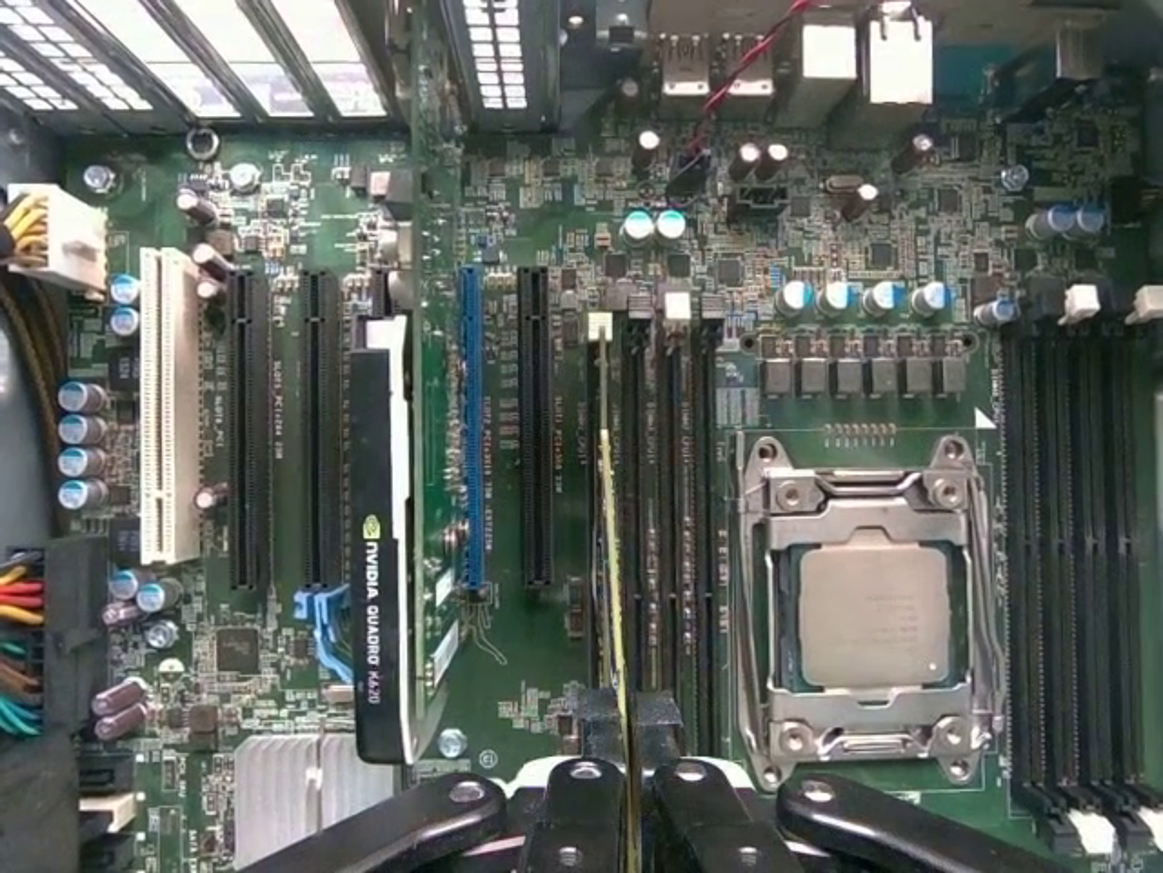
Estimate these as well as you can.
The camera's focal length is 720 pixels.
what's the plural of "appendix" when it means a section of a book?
Appendices (or appendixes)
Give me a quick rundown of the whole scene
This is the inside of an open computer case, with a green motherboard carrying expansion slots, memory slots and a processor in a metal socket frame. An upright graphics card is fitted left of centre, and bundles of coloured wires run along the left edge. A black gripper reaches in from the bottom, holding a thin board lined up with the memory slots.
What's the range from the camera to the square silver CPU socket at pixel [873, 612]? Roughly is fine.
0.21 m.
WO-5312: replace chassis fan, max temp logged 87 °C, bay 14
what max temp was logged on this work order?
87 °C
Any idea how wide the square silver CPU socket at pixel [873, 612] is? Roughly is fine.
About 0.04 m.
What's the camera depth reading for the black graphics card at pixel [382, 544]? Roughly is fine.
The camera is 0.14 m from the black graphics card at pixel [382, 544].
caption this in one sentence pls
A black gripper holds a thin memory module over the memory slots of a green computer motherboard.
